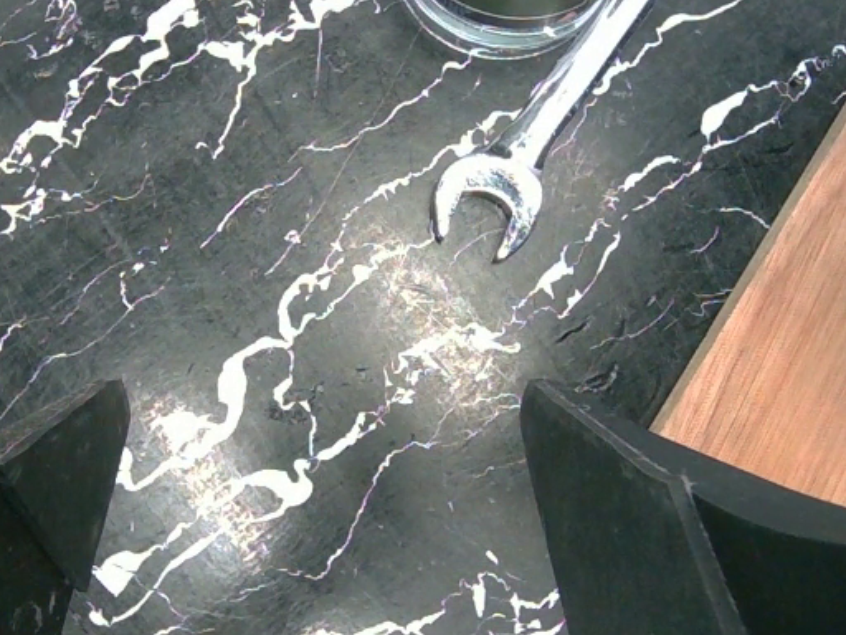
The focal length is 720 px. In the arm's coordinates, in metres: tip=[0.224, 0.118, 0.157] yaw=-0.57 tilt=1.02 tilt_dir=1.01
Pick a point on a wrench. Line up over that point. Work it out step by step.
Wrench: at (498, 171)
Where the gripper would land: (332, 402)
Gap right in the image ≈ 0.070 m
Gap up in the image ≈ 0.094 m
Image right, in the arm's axes = (cos(yaw), sin(yaw)) = (cos(-0.57), sin(-0.57)) = (0.842, -0.540)
Image up, in the arm's axes = (-sin(yaw), cos(yaw)) = (0.540, 0.842)
Move = gap right × image right + gap up × image up = 0.070 × (0.842, -0.540) + 0.094 × (0.540, 0.842) = (0.110, 0.041) m
New position = tip + move = (0.224, 0.118) + (0.110, 0.041) = (0.334, 0.159) m
Distance to move = √(0.110² + 0.041²) = 0.117 m
Lined up before the move (within 0.02 m)? 0.117 ≥ 0.02, so no
